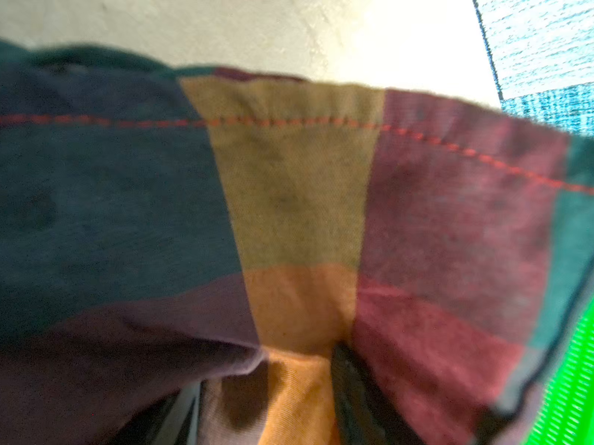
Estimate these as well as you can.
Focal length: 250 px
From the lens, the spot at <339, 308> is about 10 centimetres away.
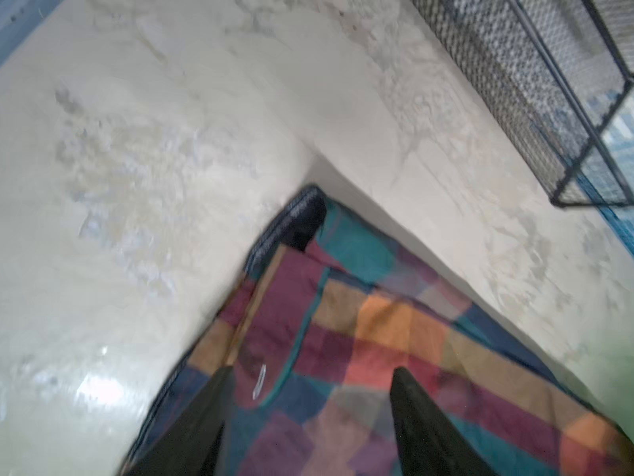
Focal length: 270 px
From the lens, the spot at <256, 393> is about 20 centimetres away.
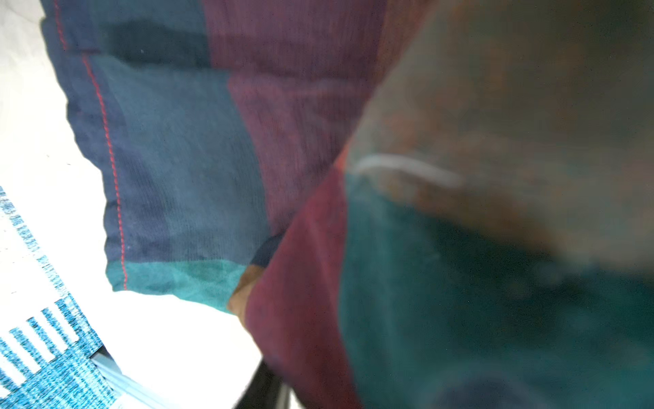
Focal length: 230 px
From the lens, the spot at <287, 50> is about 6 centimetres away.
